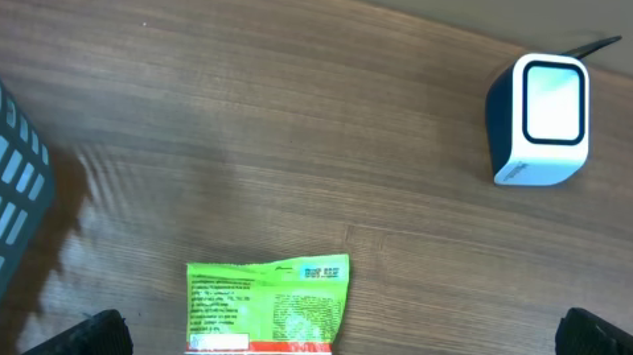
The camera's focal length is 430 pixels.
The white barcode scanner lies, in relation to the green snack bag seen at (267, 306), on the right side of it in the image.
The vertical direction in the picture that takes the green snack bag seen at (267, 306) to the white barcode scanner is up.
